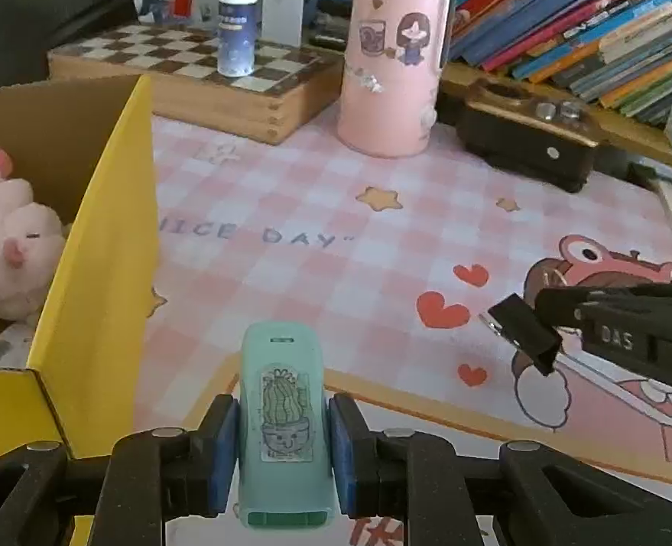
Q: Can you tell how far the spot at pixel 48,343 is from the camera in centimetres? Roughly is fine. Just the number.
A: 13
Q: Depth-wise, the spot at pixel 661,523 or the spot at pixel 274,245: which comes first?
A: spot at pixel 661,523
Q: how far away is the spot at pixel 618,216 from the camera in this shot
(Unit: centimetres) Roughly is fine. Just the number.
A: 47
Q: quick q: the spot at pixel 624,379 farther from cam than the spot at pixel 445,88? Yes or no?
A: No.
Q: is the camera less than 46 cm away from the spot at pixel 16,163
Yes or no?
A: Yes.
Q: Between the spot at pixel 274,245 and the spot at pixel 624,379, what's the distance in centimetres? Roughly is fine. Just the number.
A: 24
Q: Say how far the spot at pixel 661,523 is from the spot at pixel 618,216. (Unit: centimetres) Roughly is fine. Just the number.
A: 46
